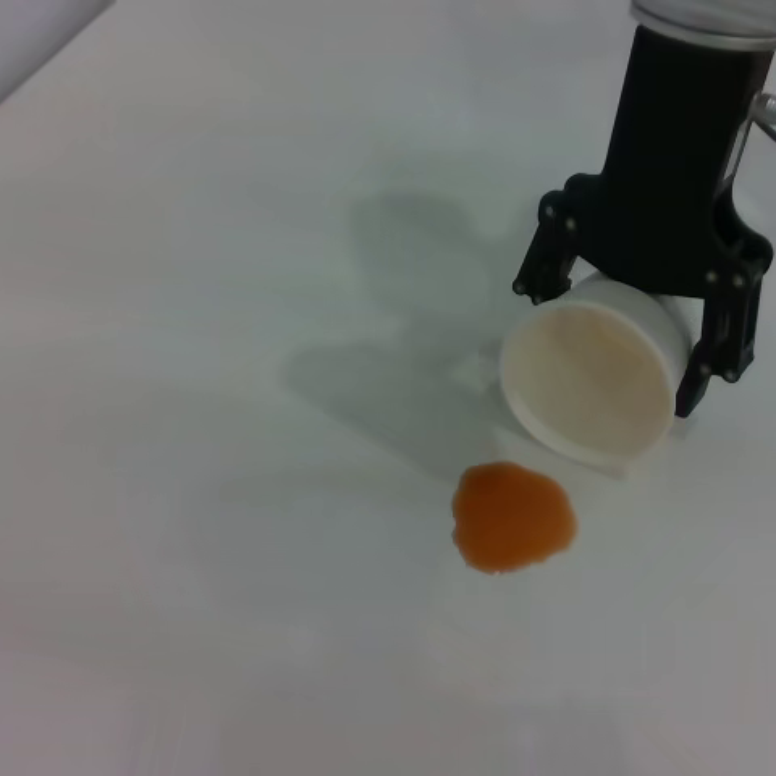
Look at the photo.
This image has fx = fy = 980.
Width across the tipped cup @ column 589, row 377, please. 7.3cm.
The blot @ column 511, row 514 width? 4.8cm.
